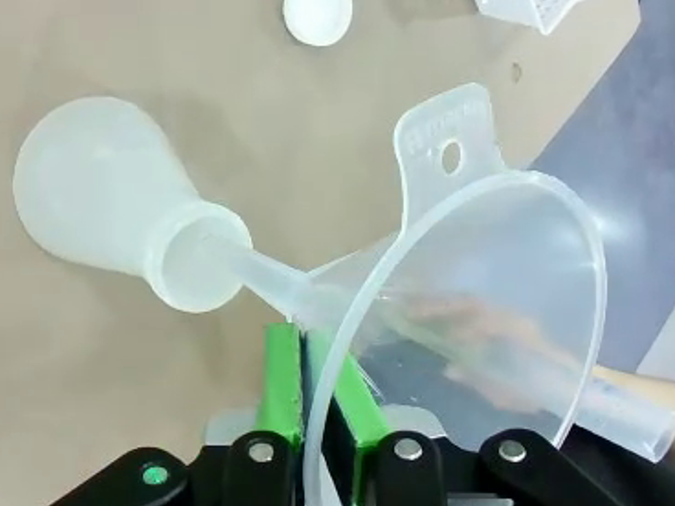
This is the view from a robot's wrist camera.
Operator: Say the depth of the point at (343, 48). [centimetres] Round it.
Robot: Around 49 cm
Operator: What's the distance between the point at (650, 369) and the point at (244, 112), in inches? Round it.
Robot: Around 137 in
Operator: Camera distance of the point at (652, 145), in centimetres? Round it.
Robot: Around 262 cm
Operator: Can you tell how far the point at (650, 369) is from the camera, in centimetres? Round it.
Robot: Around 335 cm
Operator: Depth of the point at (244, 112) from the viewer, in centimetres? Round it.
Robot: Around 45 cm
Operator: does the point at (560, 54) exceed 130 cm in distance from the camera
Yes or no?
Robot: No
